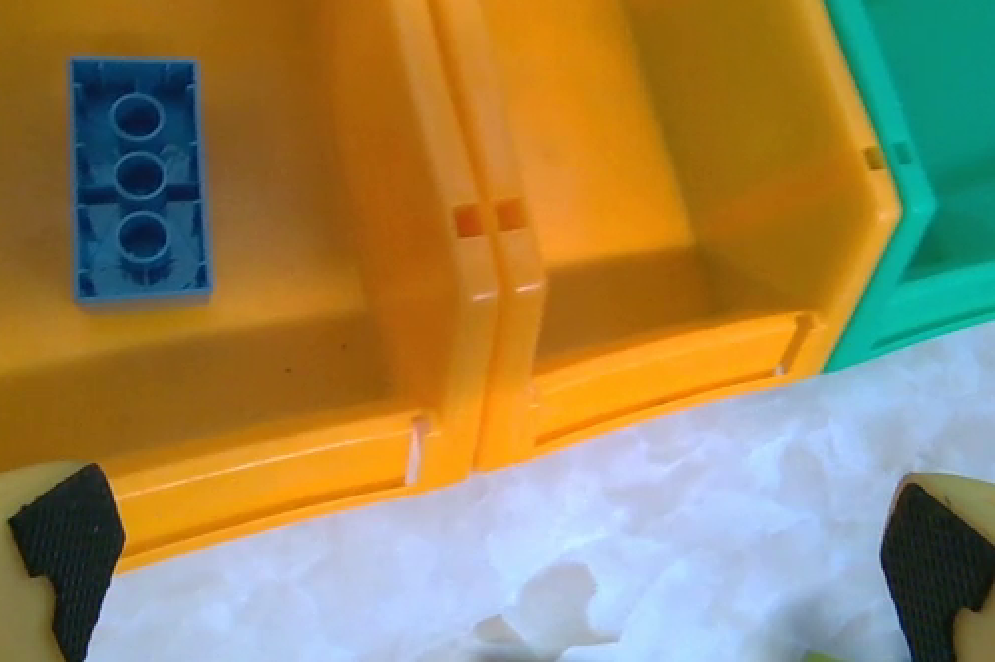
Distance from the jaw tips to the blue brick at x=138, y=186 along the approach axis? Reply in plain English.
About 11.9 cm along the axis.
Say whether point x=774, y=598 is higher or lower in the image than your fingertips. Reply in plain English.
In the image, point x=774, y=598 appears lower than the fingertips.
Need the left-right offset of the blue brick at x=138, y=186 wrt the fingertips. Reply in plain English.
Looks like 9.5 cm left.
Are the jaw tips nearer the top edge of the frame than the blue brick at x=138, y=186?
No.
